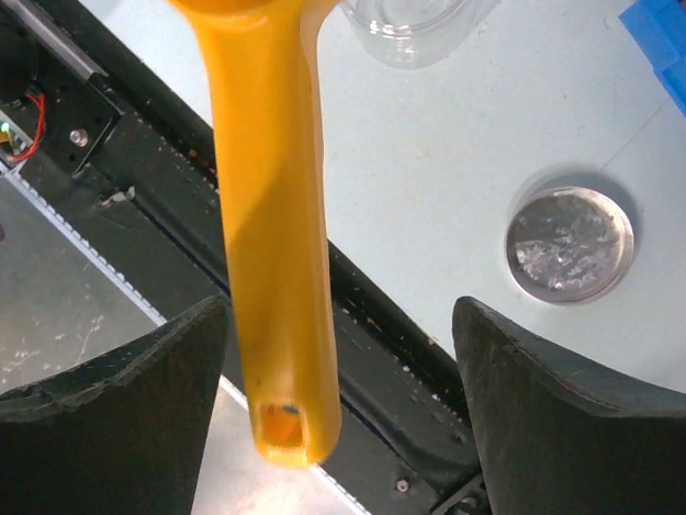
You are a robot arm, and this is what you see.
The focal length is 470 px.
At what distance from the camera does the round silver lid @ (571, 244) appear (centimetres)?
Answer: 34.2 centimetres.
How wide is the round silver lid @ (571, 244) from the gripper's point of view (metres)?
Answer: 0.087 metres.
